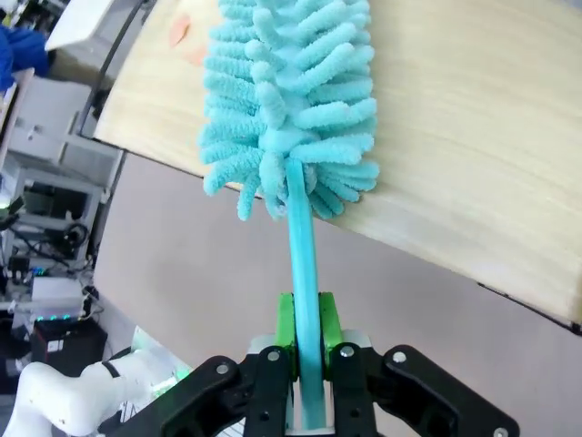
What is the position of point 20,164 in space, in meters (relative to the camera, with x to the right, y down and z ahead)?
(-1.670, -0.377, 1.499)

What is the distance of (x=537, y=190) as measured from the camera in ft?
0.43

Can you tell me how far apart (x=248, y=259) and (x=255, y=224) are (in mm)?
63

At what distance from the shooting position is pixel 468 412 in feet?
0.24

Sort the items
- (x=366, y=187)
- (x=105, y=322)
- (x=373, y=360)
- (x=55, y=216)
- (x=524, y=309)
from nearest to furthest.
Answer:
1. (x=373, y=360)
2. (x=366, y=187)
3. (x=524, y=309)
4. (x=55, y=216)
5. (x=105, y=322)

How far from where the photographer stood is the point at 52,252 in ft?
5.72

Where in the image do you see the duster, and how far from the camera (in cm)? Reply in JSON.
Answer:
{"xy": [286, 101], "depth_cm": 12.9}

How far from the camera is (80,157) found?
2241 mm

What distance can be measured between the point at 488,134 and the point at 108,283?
0.83 meters

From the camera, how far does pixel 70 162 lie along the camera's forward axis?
2307mm

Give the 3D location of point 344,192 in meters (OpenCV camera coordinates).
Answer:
(0.026, -0.016, 0.159)

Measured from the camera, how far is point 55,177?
164.5 centimetres

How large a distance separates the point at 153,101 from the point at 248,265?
378 mm

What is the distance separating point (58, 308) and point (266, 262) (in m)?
2.09

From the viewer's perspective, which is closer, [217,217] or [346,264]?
[346,264]

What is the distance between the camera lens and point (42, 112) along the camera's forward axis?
7.225 feet

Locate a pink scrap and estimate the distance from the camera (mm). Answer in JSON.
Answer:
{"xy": [179, 29], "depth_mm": 239}

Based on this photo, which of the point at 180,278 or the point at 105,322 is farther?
the point at 105,322

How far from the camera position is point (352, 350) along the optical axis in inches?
4.11
